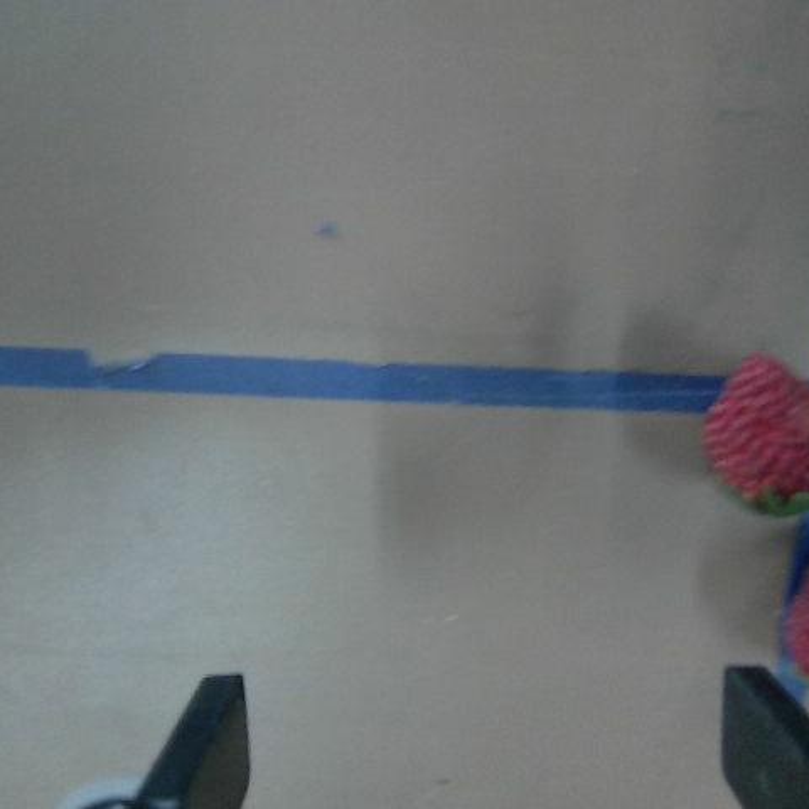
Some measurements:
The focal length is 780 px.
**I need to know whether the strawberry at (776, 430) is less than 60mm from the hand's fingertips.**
No

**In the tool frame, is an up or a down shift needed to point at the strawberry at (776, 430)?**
Up

